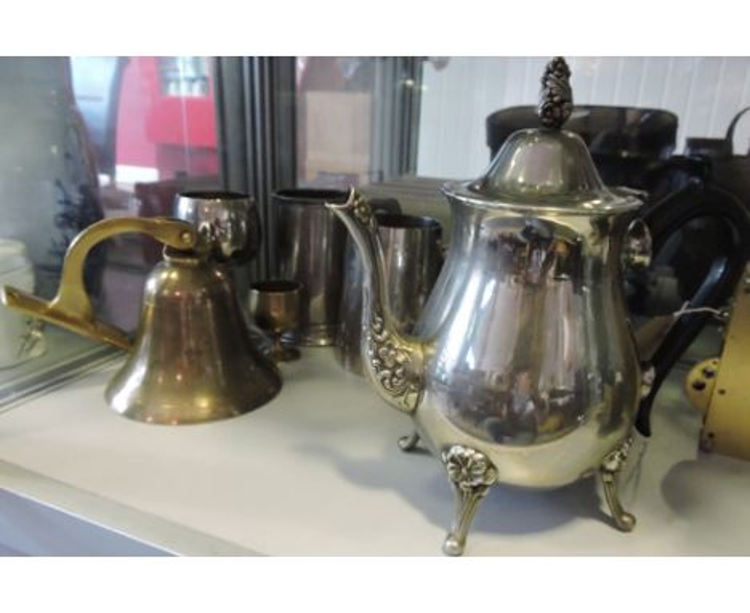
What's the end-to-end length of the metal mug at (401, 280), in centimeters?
11 cm.
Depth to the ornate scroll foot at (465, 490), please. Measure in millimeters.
417 mm.
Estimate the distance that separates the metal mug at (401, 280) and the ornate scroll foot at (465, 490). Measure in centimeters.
17 cm.
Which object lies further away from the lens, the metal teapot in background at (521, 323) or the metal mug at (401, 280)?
The metal mug.
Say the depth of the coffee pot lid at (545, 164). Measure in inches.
16 in.
